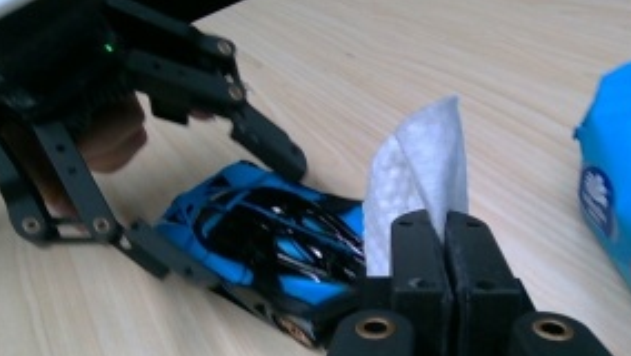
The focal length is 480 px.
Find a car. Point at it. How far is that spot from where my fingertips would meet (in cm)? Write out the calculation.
Where the fingertips would meet: pixel (424, 241), depth ≈ 11.2 cm
Car: pixel (274, 232), depth ≈ 21.2 cm
Forward = object depth − fingertip depth = 21.2 − 11.2 = 10.0 cm
Right of the fingertips ≈ -5.8 cm
Down from the fingertips ≈ 0.2 cm
Straight-line distance = √(forward² + right² + down²) = √(10.0² + (-5.8)² + 0.2²) = 11.6 cm
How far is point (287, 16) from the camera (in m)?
0.479
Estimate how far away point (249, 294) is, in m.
0.203
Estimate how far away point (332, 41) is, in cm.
41.7
